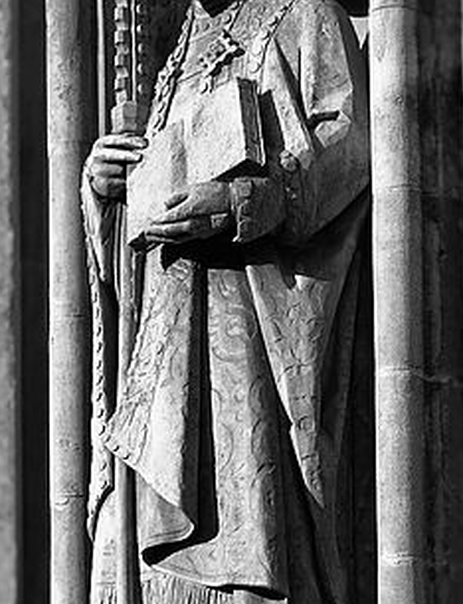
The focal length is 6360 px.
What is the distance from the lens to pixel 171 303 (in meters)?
19.7

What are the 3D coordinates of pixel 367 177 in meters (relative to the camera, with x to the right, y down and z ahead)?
(0.42, -0.38, 19.54)

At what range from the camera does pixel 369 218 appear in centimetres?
1959

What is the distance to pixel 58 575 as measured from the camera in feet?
66.9

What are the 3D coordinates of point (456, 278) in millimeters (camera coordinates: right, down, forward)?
(671, -71, 18996)

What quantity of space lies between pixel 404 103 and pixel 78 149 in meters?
1.83

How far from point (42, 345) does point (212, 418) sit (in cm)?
139

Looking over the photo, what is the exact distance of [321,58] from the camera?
1966 centimetres

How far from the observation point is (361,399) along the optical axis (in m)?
19.6

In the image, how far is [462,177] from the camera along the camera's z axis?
19043 millimetres

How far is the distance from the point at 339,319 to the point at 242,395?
0.38 metres

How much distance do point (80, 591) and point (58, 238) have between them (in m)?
1.16

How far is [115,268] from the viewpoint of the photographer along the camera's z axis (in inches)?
792

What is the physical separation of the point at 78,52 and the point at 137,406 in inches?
58.2

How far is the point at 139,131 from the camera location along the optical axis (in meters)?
20.2

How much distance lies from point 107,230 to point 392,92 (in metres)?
1.42

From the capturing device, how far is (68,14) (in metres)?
20.7

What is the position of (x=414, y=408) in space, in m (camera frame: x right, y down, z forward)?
(0.54, 0.32, 18.92)
